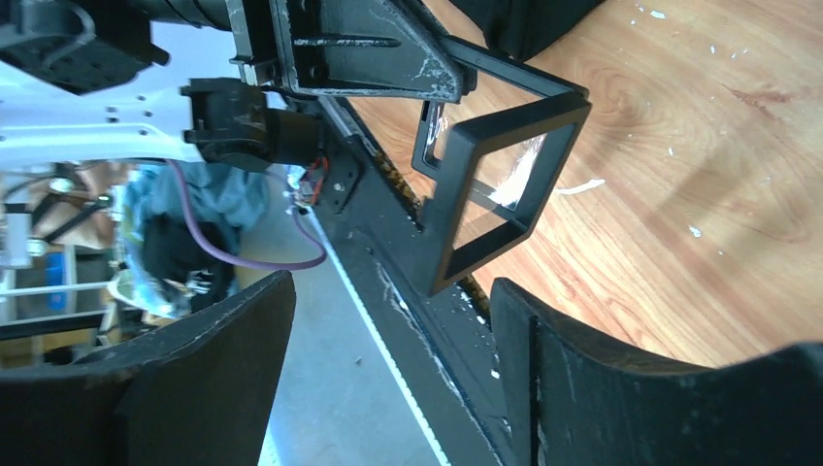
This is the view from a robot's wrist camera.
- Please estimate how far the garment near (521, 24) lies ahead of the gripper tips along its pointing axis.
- 191 millimeters forward.
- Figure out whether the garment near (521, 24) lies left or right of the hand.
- right
